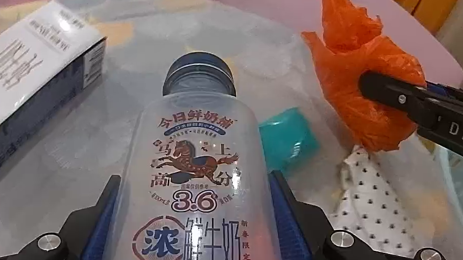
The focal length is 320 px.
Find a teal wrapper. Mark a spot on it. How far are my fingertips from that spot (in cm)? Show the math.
Where the fingertips would meet: pixel (198, 185), depth ≈ 13.1 cm
Teal wrapper: pixel (290, 140), depth ≈ 19.4 cm
Ahead = object depth - fingertip depth = 19.4 - 13.1 = 6.3 cm
Right of the fingertips ≈ 5.8 cm
Down from the fingertips ≈ -1.1 cm
Straight-line distance = √(ahead² + right² + down²) = √(6.3² + 5.8² + (-1.1)²) = 8.6 cm
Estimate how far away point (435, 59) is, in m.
0.898
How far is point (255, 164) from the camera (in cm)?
11.2
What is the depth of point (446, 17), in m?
1.366
